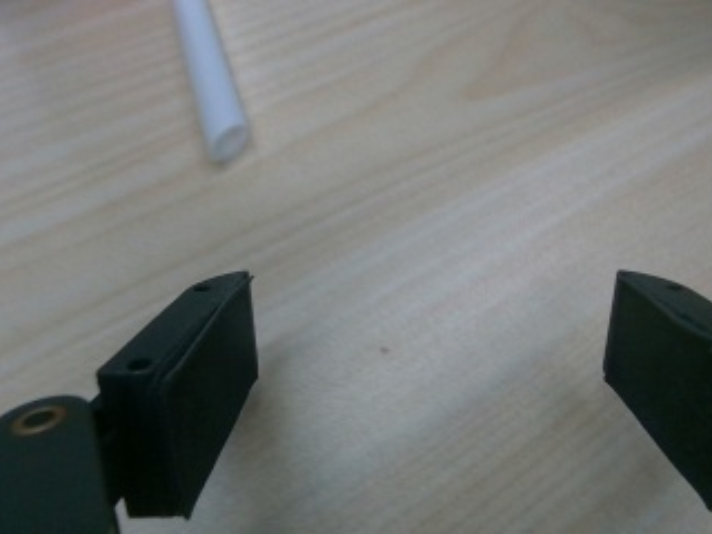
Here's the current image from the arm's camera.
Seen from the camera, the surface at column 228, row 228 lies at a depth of 12.9 cm.
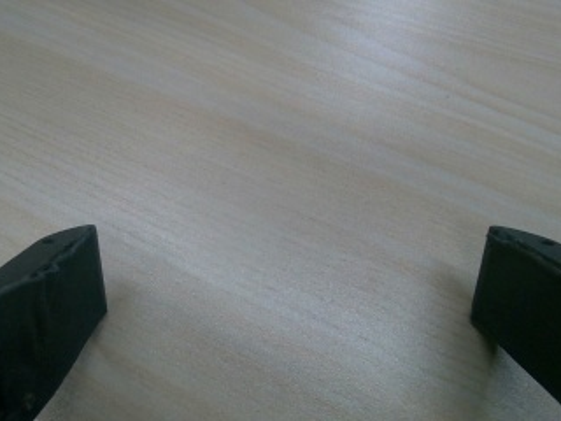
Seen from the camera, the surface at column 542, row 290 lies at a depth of 7.3 cm.
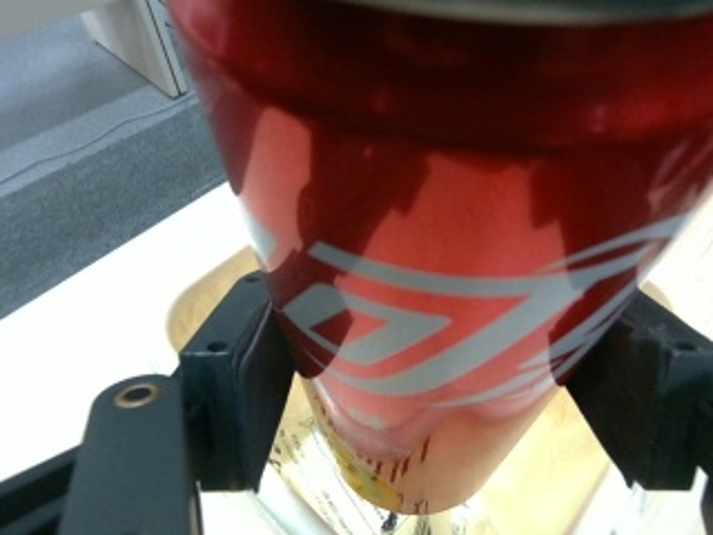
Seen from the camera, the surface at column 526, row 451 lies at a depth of 27.6 cm.
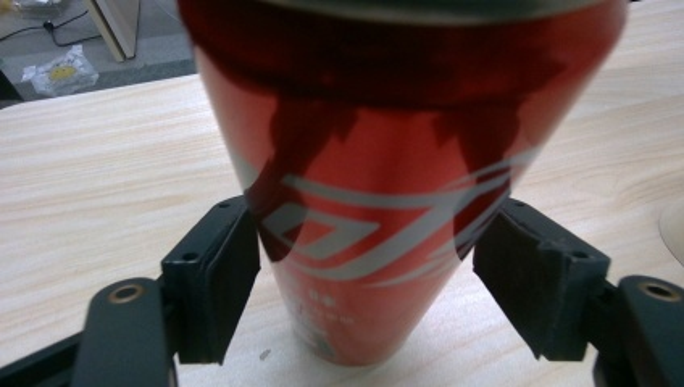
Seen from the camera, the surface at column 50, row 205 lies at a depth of 18.6 cm.
